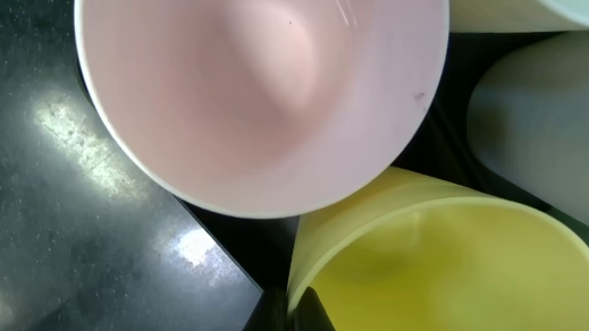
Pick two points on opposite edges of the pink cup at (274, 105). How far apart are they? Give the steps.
Real span ≈ 7.2 cm
Edges: (94, 105), (429, 105)
Span in pixels = 429 − 94 = 335 px
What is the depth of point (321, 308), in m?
0.088
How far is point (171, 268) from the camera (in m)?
0.182
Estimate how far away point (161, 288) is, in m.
0.185
